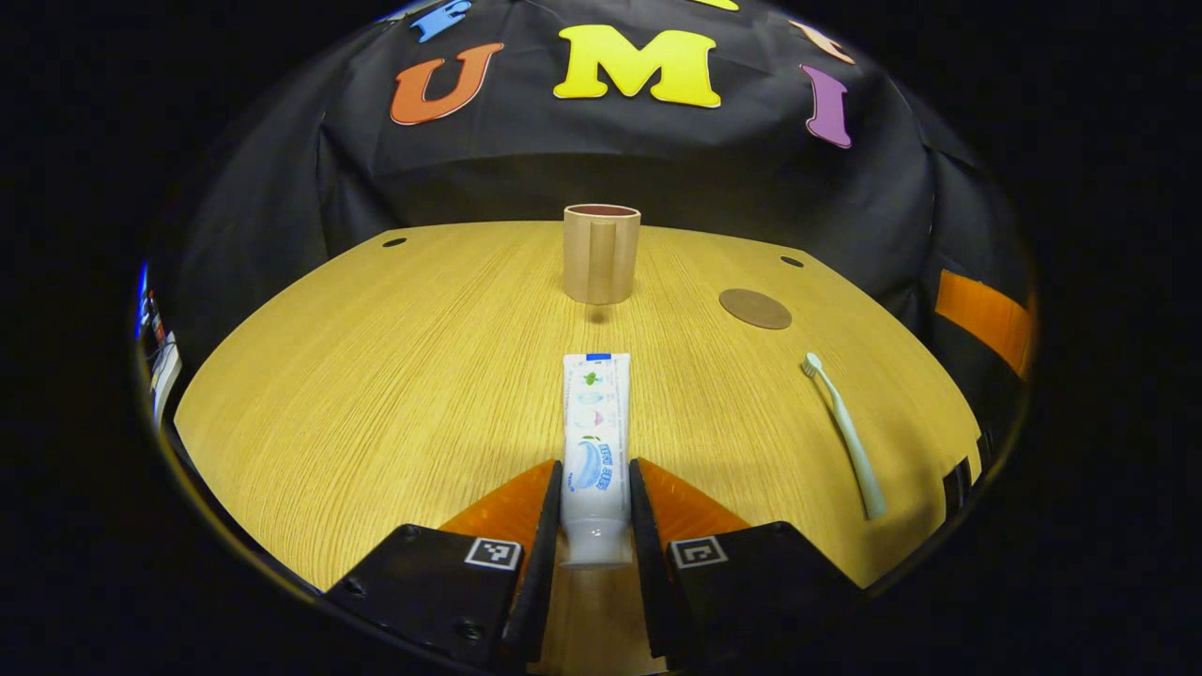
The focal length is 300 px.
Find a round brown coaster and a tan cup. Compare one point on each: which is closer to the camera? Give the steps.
Round brown coaster: at (745, 303), depth ≈ 32.5 cm
Tan cup: at (598, 223), depth ≈ 22.6 cm
Comparison: 22.6 < 32.5
Closer: tan cup
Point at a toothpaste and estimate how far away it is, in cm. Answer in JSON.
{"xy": [594, 503], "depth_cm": 11.4}
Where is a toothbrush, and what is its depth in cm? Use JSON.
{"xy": [815, 367], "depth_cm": 21.8}
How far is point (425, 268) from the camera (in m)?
0.366
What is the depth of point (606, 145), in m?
0.456
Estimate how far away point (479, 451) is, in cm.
15.5
